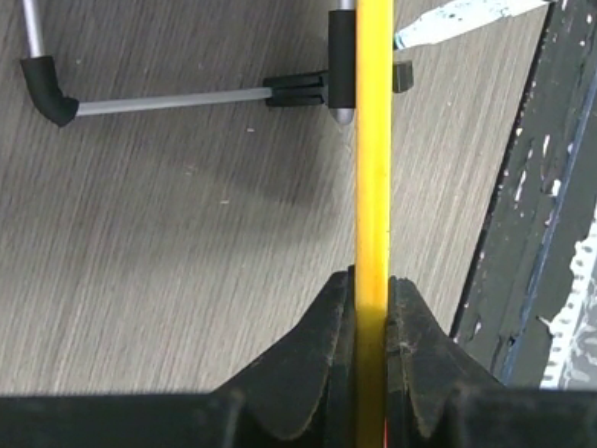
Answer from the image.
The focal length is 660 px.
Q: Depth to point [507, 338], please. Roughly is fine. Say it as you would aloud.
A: Forty-four centimetres.
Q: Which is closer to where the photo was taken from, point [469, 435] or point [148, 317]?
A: Point [469, 435].
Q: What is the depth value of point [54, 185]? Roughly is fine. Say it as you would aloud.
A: Twenty-seven centimetres.
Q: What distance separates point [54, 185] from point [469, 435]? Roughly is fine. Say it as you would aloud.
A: Twenty-six centimetres.
